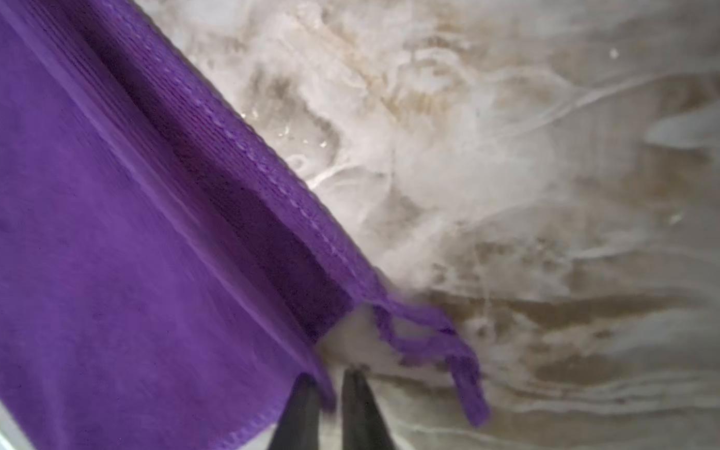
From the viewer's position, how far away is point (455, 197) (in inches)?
3.87

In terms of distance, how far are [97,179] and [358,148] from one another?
84mm

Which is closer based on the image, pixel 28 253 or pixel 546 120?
pixel 546 120

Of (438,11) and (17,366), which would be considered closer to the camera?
(438,11)

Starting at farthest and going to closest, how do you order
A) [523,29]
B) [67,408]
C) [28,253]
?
[67,408] > [28,253] > [523,29]

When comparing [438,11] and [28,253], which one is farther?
[28,253]

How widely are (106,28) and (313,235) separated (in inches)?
3.59

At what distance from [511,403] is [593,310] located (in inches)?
1.33

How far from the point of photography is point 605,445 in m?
0.107

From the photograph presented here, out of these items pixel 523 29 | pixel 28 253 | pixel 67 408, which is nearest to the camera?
pixel 523 29

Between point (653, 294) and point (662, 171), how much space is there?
2.9 cm

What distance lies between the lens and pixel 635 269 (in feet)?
0.314

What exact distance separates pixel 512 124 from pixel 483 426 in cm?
8.2

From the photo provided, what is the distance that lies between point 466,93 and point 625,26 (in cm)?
3.8

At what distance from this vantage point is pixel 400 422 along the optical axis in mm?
116

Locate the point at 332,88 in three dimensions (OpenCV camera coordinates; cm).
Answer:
(-0.8, -3.7, 9.7)

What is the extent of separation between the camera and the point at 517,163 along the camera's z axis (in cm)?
9.4

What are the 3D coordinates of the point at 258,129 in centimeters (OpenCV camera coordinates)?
(-3.1, -2.7, 10.2)

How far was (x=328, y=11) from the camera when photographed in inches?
3.63

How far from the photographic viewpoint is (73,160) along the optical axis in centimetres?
10.3

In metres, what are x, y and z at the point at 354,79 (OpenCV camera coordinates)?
(-0.002, -0.039, 0.095)

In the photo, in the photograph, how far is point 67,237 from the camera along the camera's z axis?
107 millimetres

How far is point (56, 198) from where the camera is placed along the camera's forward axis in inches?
4.10
